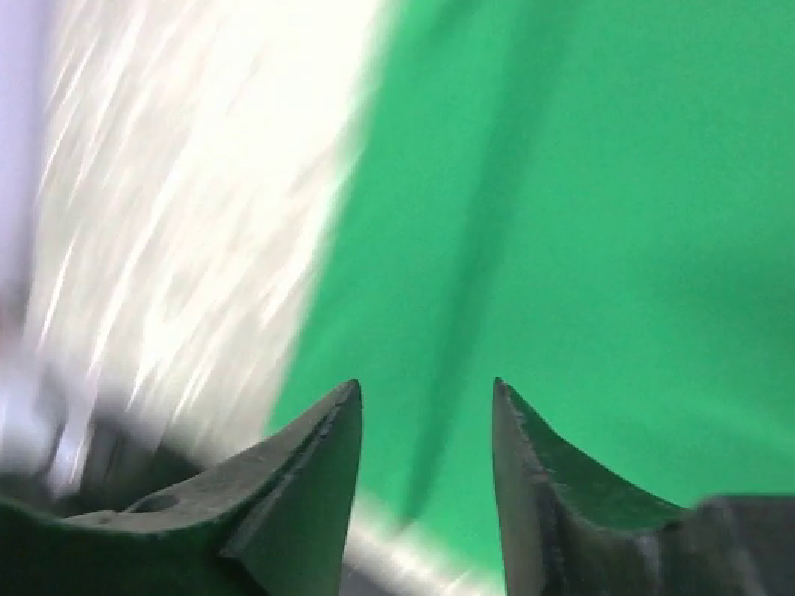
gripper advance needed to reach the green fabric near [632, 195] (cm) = 12.2
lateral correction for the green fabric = right
